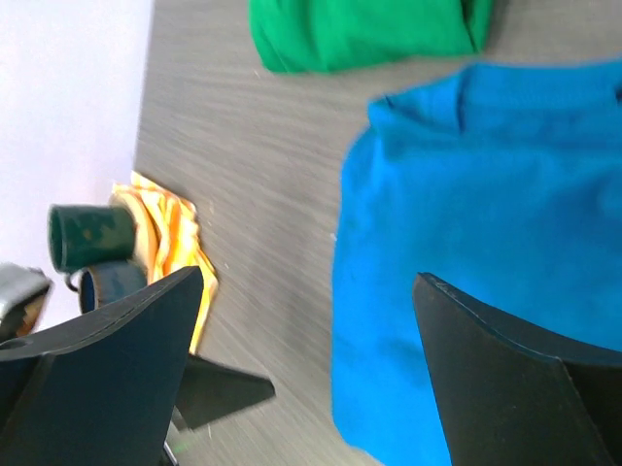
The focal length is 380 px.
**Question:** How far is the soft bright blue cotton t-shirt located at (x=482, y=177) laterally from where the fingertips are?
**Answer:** Right 8.4 centimetres

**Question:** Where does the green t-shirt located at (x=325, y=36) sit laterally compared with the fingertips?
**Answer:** Right 1.0 centimetres

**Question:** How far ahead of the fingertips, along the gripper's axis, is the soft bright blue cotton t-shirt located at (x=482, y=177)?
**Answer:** 5.6 centimetres

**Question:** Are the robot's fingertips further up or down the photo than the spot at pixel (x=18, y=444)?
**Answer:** Up

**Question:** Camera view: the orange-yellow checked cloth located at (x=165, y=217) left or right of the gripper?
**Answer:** Left

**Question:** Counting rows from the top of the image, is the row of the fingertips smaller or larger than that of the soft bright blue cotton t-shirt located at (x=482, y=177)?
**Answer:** Larger

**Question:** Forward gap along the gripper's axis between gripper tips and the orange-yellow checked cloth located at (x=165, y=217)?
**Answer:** 20.9 centimetres

